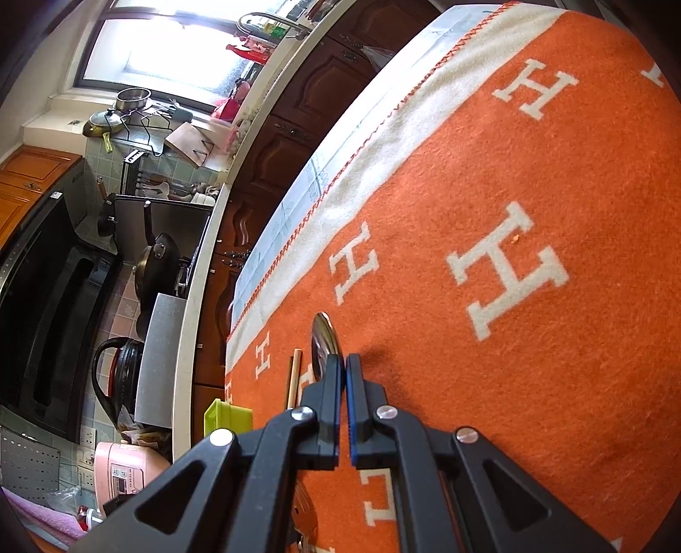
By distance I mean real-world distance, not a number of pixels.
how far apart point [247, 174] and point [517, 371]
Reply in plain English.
The segment joining point [247, 174] and point [517, 371] has a length of 1.084 m.

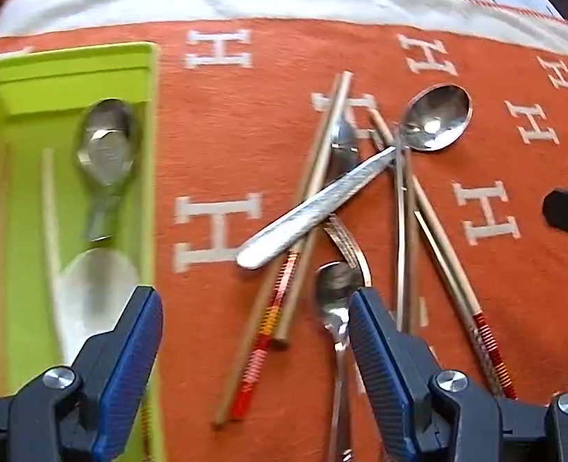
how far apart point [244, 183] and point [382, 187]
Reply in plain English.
The segment joining point [244, 183] and point [382, 187] has a length of 0.085 m.

